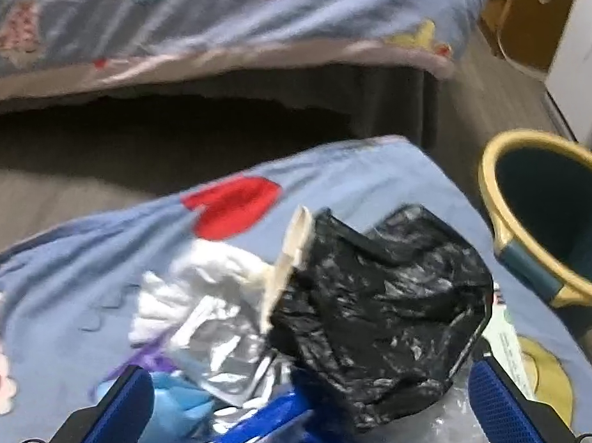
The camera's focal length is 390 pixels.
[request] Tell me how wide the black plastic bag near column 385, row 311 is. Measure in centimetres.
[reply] 10 centimetres
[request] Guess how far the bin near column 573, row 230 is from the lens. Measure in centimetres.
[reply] 49 centimetres
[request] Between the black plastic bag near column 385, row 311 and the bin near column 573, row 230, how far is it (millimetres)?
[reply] 442 millimetres
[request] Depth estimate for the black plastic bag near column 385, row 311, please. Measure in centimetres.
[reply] 21 centimetres
